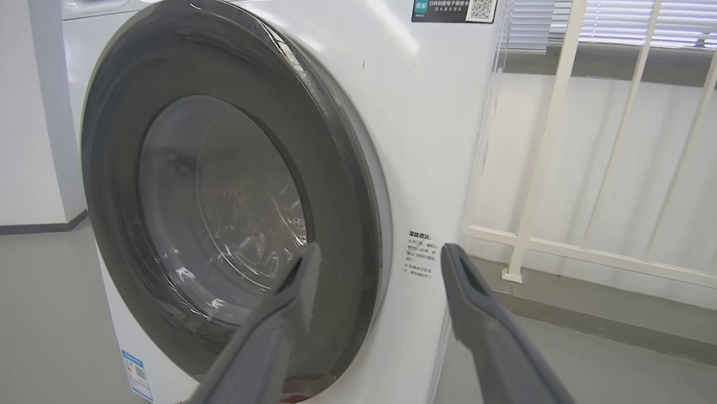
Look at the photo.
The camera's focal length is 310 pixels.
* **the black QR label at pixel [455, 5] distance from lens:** 0.26 meters
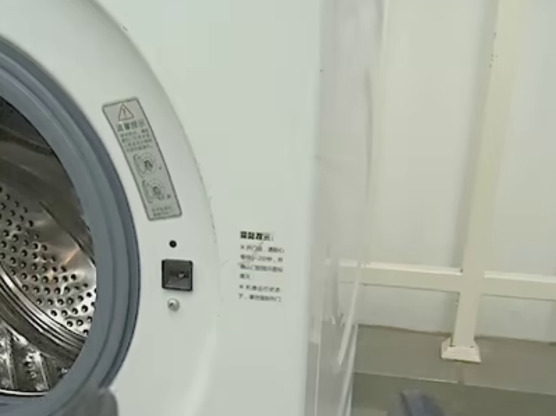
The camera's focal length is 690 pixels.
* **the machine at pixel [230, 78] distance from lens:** 0.44 meters
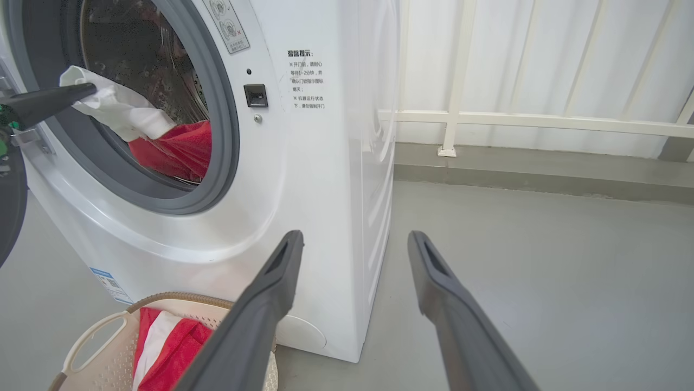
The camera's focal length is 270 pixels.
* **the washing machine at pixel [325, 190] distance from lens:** 0.29 meters
